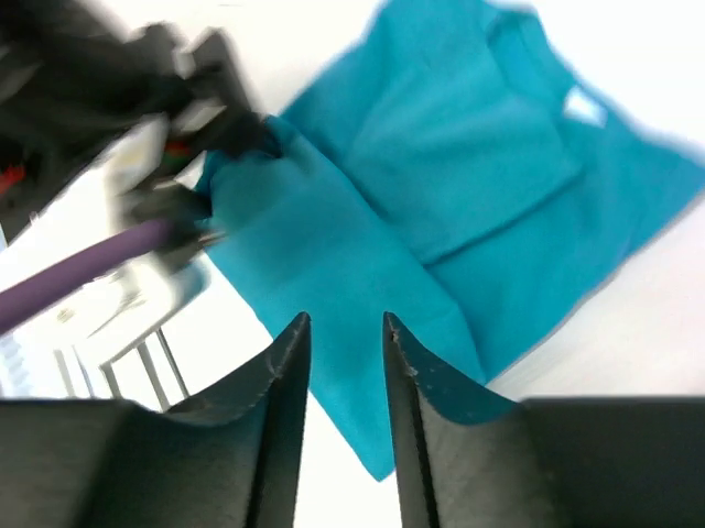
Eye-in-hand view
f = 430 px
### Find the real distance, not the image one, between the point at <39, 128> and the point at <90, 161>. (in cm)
1.9 cm

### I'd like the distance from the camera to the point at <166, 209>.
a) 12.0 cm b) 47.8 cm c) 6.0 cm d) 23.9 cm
a

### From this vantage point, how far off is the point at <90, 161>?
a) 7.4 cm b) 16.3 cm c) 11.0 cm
b

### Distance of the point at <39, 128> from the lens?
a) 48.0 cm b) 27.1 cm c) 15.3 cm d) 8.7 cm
c

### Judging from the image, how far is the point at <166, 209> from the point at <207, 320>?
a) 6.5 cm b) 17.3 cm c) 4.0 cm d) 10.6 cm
b

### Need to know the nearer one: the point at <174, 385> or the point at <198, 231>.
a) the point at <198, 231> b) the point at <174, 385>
a

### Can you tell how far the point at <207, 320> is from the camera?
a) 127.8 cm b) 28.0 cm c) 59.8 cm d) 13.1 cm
b

